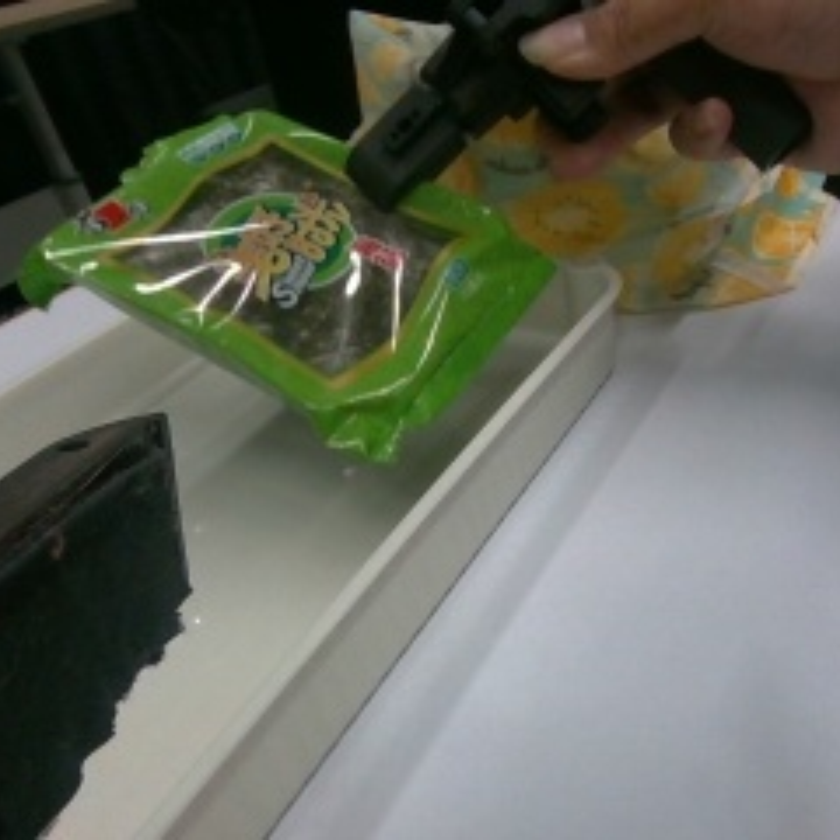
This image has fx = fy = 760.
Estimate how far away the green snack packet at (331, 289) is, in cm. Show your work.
True size ≈ 14.2 cm
Opposite edges: (121, 189), (485, 363)
Size in the image = √((485 - 121)² + (363 - 189)²) = 403 px
Depth = focal length × true size / size in the image = 760 × 14.2 / 403 = 26.8 cm
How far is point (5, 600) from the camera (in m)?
0.063
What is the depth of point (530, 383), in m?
0.248
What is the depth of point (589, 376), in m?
0.287
